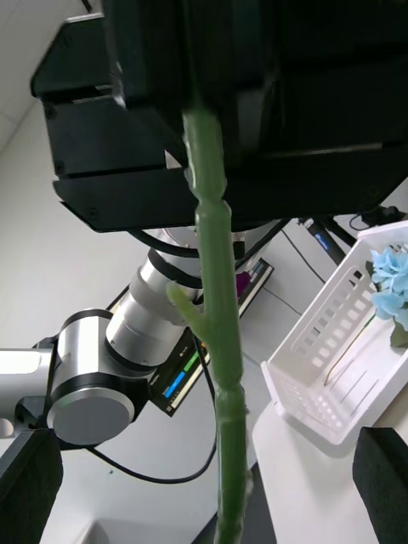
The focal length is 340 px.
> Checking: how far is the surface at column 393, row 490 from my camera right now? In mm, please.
The depth is 79 millimetres.
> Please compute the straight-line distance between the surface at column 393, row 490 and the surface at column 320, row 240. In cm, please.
The distance is about 102.7 centimetres.
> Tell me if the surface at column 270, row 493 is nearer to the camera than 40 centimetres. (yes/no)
No.
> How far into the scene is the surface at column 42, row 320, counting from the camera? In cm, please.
228.9 centimetres from the camera.
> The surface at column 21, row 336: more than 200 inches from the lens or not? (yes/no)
No.
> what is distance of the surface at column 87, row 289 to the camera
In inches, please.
The camera is 90.6 inches from the surface at column 87, row 289.
